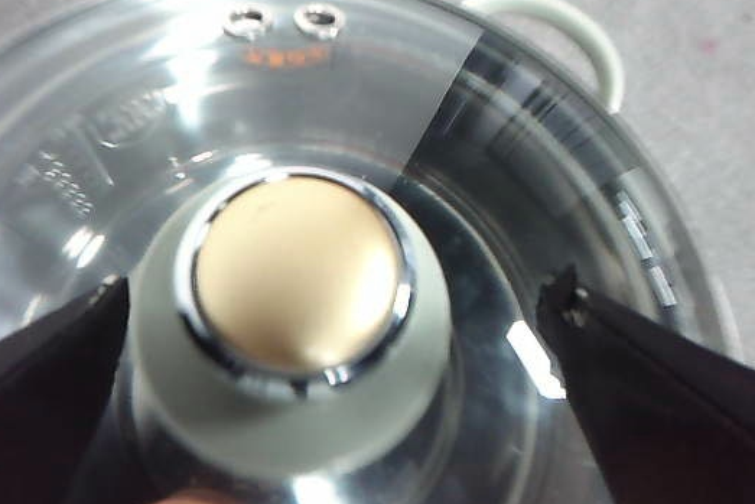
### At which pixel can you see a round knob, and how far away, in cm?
(299, 280), 12.2 centimetres

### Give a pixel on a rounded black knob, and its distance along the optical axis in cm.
I can't see the rounded black knob here.

